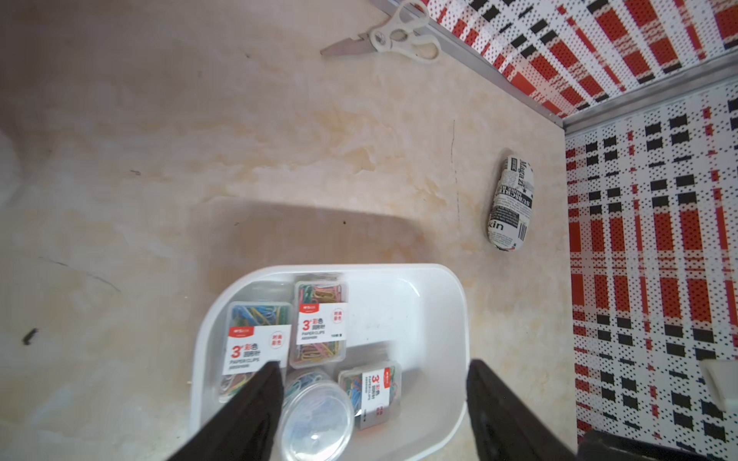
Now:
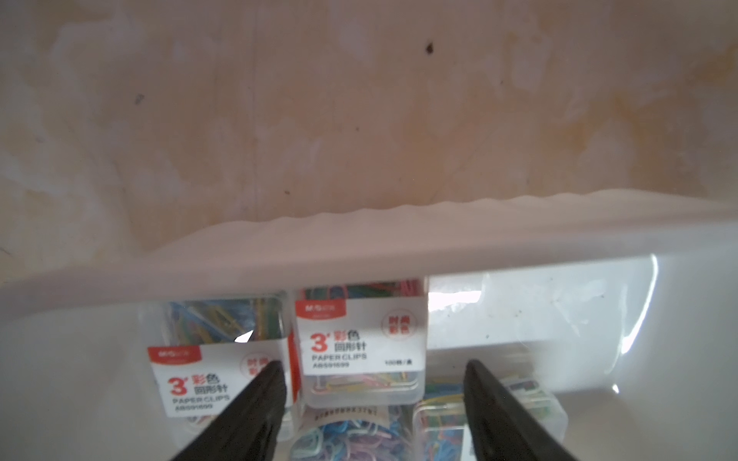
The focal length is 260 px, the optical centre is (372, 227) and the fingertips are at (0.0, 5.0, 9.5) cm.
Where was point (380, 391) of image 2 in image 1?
[325, 360]
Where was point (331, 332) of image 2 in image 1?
[311, 319]
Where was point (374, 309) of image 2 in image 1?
[329, 308]
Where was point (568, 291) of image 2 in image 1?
[395, 315]
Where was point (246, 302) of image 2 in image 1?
[277, 307]
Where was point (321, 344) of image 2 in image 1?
[307, 326]
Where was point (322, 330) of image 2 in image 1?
[308, 318]
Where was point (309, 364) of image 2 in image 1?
[300, 337]
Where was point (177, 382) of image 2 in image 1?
[237, 348]
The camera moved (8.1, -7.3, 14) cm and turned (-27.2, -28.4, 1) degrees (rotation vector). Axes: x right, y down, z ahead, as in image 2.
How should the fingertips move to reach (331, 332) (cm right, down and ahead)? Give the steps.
Same point in image 1: (311, 319)
Lens distortion: small
With the camera's turn undone = (311, 319) rotated by (27.2, 28.4, -1) degrees = (445, 189)
Shift in y = 189 - 332 = -143 px
Pixels from centre = 189 - 227 = -38 px
Depth = (focal length × move down - pixels from centre × move ahead) / shift = (260 × (-7.3) - (-38) × 14) / (-143) = (-1898 - (-532)) / (-143) = -1366 / (-143) = 9.6 cm
Right of the camera ≈ -1.5 cm
Down from the camera ≈ 3.6 cm
From the fingertips = (right, down, depth) - fingertips = (-1.5, 3.6, 9.6) - (0.0, 5.0, 9.5) = (-1.5, -1.4, 0.1) cm
Would closing now pinch that exact spot? maybe
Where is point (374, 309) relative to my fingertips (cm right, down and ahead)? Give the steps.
Same point in image 1: (329, 308)
Lens distortion: small
With the camera's turn undone = (329, 308) rotated by (27.2, 28.4, -1) degrees = (464, 179)
Shift in y = 179 - 309 = -130 px
Pixels from centre = 179 - 227 = -48 px
Depth = (focal length × move down - pixels from centre × move ahead) / shift = (260 × (-7.3) - (-48) × 14) / (-130) = (-1898 - (-672)) / (-130) = -1226 / (-130) = 9.4 cm
Right of the camera ≈ 0.1 cm
Down from the camera ≈ 2.8 cm
From the fingertips = (right, down, depth) - fingertips = (0.1, 2.8, 9.4) - (0.0, 5.0, 9.5) = (0.1, -2.2, -0.1) cm
Would closing now pinch that exact spot? no
